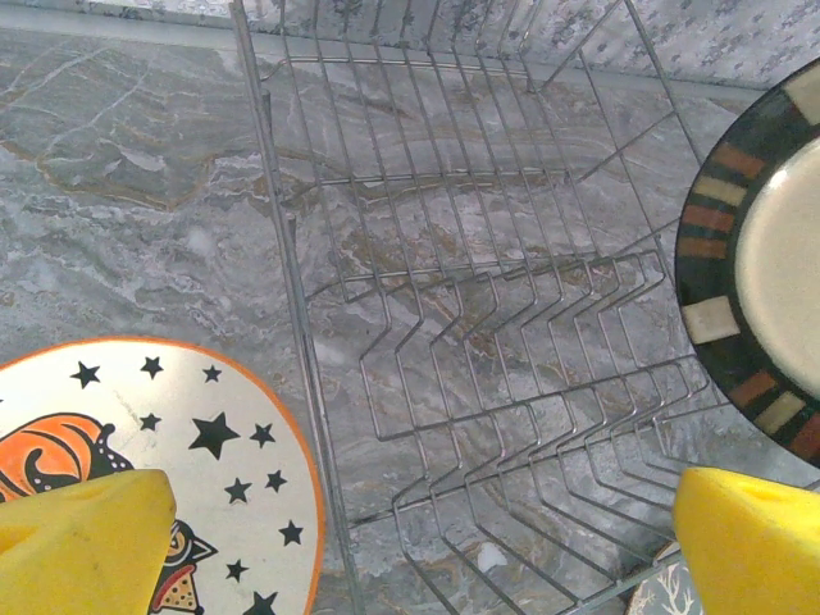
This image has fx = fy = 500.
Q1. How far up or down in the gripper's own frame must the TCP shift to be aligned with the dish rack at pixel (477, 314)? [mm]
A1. 104mm down

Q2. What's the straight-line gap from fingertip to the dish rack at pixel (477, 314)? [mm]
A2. 309mm

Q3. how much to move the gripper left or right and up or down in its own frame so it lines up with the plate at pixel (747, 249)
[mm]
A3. 192mm right, 24mm down

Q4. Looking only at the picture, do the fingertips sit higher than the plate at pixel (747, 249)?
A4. no

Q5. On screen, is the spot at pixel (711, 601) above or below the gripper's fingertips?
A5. below

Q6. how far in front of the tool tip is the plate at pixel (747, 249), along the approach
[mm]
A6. 214mm

